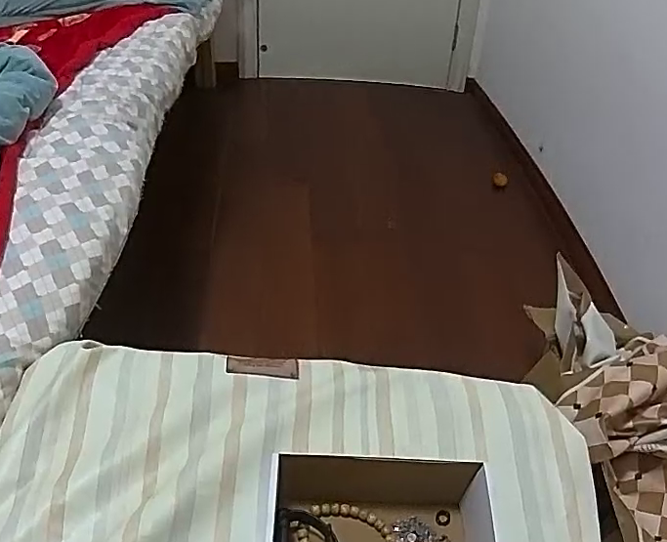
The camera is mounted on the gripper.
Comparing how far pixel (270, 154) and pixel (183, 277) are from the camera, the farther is pixel (270, 154).
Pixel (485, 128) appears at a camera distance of 7 feet.
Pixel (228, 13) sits 7 feet from the camera.
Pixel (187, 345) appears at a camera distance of 4 feet.
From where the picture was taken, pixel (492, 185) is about 6 feet away.
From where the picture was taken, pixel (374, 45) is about 8 feet away.
